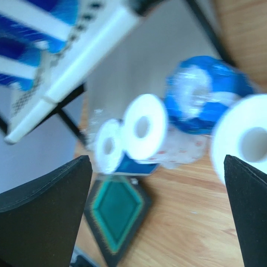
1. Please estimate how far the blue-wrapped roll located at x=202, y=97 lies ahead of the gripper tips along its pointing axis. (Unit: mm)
145 millimetres.
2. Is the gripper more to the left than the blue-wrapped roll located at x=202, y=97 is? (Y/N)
Y.
